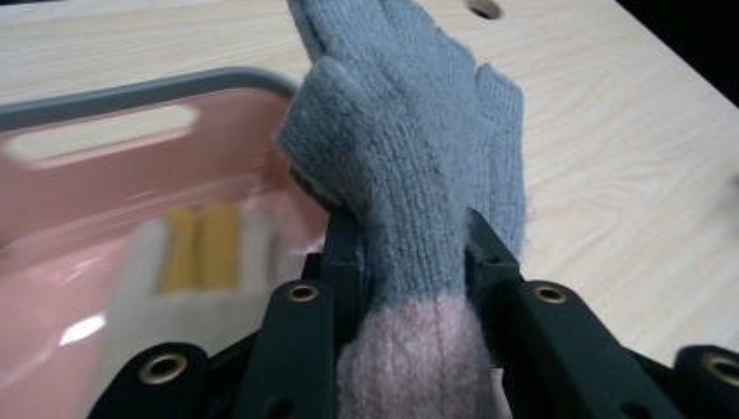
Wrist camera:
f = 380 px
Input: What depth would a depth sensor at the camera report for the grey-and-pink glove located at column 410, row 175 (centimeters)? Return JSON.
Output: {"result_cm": 8.7}
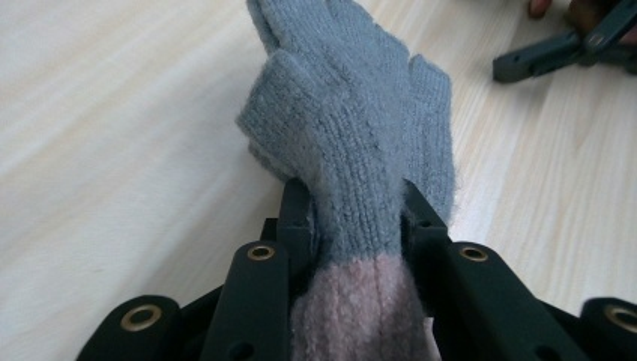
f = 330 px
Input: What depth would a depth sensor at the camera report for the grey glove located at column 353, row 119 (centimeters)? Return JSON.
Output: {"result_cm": 8.7}
